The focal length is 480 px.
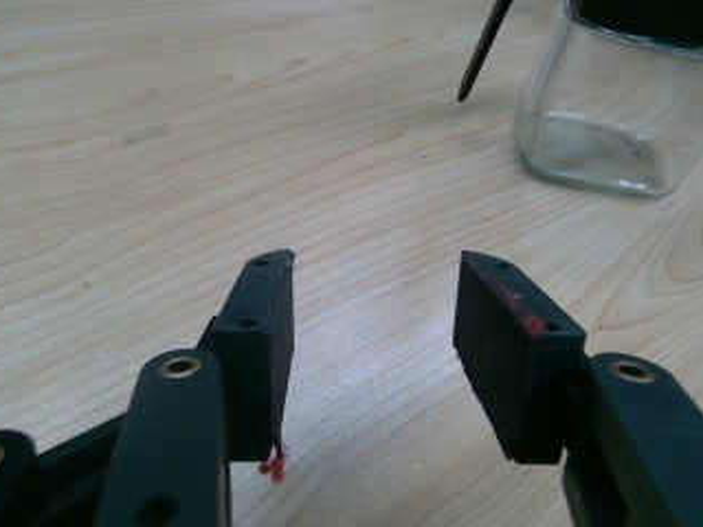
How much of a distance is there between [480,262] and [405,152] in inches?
5.59

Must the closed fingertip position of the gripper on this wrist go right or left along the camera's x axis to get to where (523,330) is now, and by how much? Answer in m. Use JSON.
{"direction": "right", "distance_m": 0.022}

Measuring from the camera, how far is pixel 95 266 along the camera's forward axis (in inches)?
6.29

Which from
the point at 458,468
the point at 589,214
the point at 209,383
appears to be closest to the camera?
the point at 209,383

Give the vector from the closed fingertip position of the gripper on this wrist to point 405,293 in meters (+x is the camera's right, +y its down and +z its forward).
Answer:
(0.014, 0.003, 0.053)

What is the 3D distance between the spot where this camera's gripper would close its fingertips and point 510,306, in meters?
0.040

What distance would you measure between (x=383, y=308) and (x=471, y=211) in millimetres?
68

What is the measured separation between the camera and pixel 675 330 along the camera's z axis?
168mm

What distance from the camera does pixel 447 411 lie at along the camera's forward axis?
0.450 feet

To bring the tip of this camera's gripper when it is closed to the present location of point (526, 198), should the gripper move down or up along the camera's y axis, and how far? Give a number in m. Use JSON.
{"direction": "up", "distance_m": 0.036}

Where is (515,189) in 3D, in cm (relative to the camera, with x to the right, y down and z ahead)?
(7.3, -3.3, 21.6)

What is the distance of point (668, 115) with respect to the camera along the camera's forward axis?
7.60 inches

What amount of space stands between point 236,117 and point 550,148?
0.485ft

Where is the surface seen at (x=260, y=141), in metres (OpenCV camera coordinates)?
(-0.043, -0.057, 0.223)

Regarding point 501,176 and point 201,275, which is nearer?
point 201,275

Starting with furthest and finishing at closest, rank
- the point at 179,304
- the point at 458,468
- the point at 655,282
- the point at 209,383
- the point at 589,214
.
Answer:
the point at 589,214, the point at 655,282, the point at 179,304, the point at 458,468, the point at 209,383

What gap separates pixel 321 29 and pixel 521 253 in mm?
225

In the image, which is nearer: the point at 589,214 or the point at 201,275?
the point at 201,275

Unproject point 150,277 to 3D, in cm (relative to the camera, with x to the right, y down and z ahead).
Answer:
(-6.8, 0.5, 15.9)

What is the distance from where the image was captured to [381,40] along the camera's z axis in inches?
12.67

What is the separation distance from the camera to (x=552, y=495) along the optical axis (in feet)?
0.408

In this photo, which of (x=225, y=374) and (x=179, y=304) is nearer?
(x=225, y=374)

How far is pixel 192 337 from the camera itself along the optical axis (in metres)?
0.145

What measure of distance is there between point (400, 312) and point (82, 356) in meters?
0.099

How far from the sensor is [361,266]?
0.173m

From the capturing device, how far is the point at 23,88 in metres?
0.234

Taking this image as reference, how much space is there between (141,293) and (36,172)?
86 millimetres
